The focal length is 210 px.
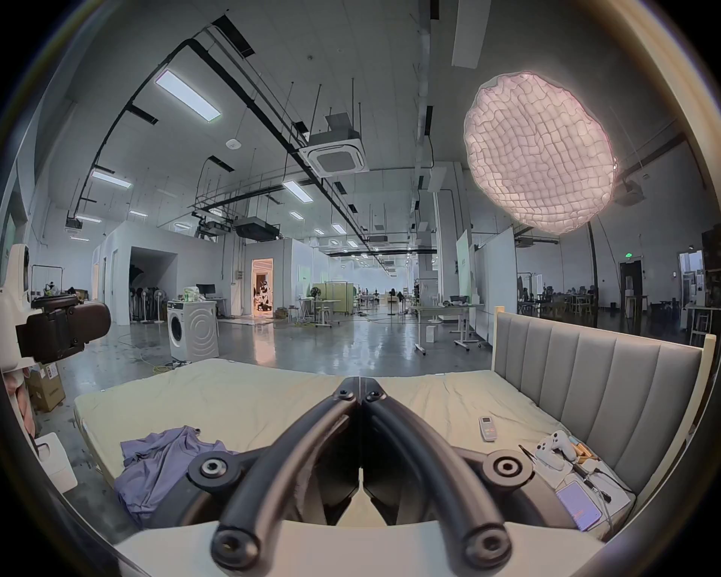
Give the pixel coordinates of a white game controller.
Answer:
(553,451)

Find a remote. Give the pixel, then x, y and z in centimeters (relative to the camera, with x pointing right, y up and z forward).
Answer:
[487,428], at (43.9, -48.6, 55.0)

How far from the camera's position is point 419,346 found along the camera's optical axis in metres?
3.36

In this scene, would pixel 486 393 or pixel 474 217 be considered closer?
pixel 486 393

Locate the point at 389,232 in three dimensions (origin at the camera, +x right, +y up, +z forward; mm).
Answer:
(1105, 2197, 8077)

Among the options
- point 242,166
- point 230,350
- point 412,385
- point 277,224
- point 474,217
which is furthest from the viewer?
point 277,224

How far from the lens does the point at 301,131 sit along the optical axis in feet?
14.97

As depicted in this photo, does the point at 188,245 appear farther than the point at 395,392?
Yes

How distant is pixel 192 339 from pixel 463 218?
717.9 cm

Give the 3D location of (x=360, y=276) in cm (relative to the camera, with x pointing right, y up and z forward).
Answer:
(-2.1, 44.6, 786.0)

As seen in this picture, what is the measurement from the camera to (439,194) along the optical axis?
19.960 ft

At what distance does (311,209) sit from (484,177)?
298.24 inches

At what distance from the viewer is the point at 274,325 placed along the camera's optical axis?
601.6 centimetres

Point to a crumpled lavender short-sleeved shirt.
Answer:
[157, 464]

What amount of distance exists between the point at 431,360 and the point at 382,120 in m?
5.47

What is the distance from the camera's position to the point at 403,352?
3.34 metres

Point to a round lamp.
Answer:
(538, 152)

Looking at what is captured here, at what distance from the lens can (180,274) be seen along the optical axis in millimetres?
5575

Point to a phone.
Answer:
[577,507]

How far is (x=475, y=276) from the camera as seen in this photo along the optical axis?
396.4cm

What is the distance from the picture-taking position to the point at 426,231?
749.4cm

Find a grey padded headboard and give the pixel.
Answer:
(592, 382)

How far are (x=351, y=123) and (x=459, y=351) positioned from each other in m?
5.69
